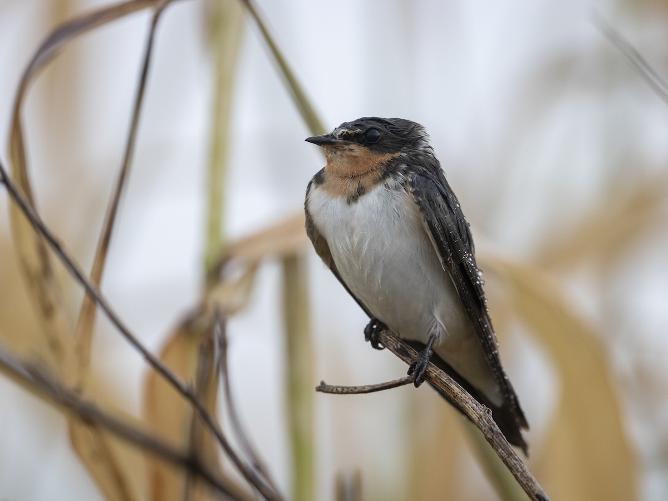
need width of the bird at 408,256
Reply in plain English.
Maybe 5.1 centimetres.
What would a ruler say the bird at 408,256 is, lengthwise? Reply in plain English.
13.8 centimetres, roughly.
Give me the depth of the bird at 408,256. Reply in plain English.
I'd estimate 40.6 centimetres.
